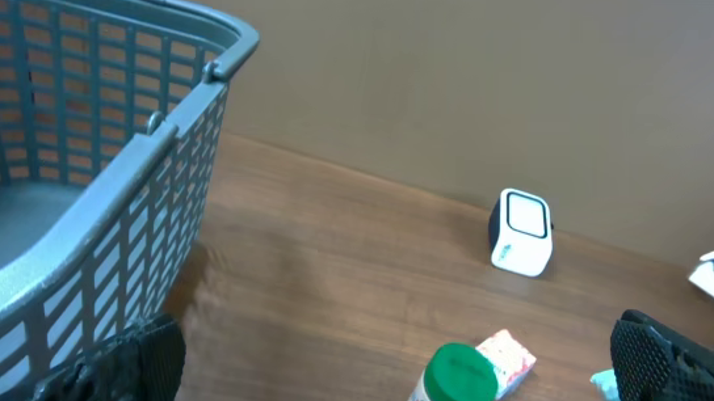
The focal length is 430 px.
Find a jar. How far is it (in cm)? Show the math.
Position in the image: (456, 391)
Edge pixels: (419, 380), (496, 380)
Apparent size = 496 - 419 = 77 px
Physical size ~ 7.2 cm
Distance from the camera = focal length * physical size / apparent size = 430 * 7.2 / 77 = 40.2 cm
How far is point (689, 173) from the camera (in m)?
0.762
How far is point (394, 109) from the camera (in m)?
0.744
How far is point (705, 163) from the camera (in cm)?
74.9
